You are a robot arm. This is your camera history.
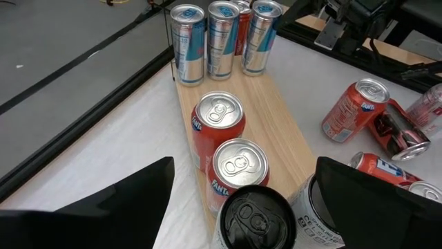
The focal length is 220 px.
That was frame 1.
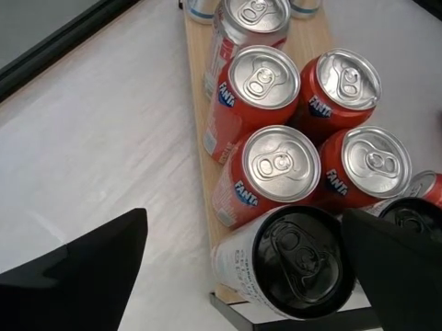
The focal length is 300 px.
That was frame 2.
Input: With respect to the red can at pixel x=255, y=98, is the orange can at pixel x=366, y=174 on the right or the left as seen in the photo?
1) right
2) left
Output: 1
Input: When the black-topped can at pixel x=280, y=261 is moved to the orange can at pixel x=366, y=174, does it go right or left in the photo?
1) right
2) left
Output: 1
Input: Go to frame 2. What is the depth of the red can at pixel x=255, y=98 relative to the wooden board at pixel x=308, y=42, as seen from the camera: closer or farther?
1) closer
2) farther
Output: 1
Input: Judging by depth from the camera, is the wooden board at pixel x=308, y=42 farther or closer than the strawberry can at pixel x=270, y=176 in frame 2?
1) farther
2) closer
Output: 1
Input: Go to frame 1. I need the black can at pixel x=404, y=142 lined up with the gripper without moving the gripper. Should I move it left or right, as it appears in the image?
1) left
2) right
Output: 1
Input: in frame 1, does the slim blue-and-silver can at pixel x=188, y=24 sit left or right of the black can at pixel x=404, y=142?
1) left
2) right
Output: 1
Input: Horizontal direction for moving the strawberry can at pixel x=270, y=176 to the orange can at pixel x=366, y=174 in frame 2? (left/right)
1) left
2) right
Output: 2
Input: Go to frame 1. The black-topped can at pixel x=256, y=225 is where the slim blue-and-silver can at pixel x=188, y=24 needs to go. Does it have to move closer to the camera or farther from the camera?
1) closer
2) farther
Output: 1
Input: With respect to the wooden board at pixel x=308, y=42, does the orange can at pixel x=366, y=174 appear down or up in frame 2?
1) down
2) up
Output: 1
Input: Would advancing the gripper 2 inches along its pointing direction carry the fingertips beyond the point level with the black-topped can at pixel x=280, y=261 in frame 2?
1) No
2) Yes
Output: 2
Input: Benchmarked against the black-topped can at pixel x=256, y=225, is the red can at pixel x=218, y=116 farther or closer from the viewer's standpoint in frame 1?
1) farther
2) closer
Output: 1
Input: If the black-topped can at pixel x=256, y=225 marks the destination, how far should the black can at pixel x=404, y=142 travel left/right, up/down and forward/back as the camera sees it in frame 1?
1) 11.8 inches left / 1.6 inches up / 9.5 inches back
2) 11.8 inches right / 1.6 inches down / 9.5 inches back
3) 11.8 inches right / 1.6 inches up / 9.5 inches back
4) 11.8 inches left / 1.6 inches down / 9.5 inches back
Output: 4
